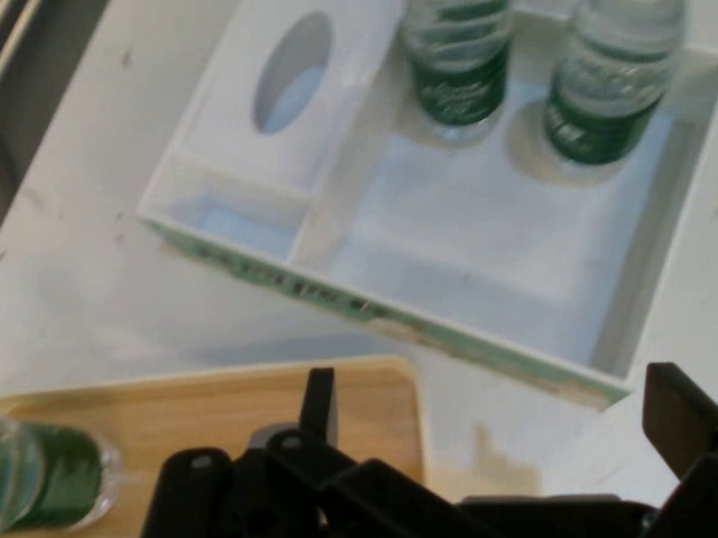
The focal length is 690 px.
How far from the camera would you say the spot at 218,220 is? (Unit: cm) About 49.7 cm from the camera.
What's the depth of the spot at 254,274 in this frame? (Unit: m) That's 0.452 m.
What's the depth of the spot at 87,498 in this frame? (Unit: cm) About 40.8 cm from the camera.
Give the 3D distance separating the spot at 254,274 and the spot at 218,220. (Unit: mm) roughly 68 mm
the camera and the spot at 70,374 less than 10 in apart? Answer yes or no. no
